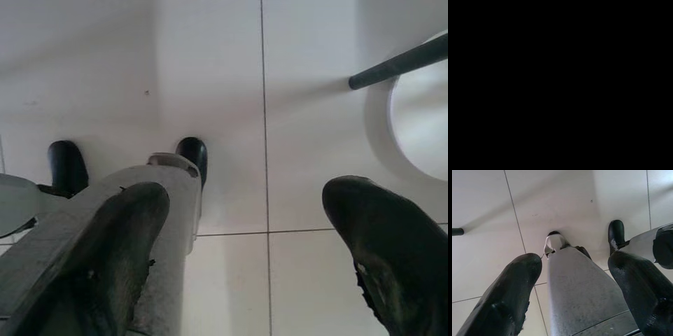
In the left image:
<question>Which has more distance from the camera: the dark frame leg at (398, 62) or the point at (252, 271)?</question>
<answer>the point at (252, 271)</answer>
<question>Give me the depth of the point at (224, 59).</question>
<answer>57.2 cm</answer>
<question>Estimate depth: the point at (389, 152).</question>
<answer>58.0 cm</answer>
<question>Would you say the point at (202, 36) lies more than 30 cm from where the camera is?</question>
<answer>yes</answer>
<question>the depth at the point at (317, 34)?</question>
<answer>56.6 cm</answer>
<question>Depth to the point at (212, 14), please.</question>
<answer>56.2 cm</answer>
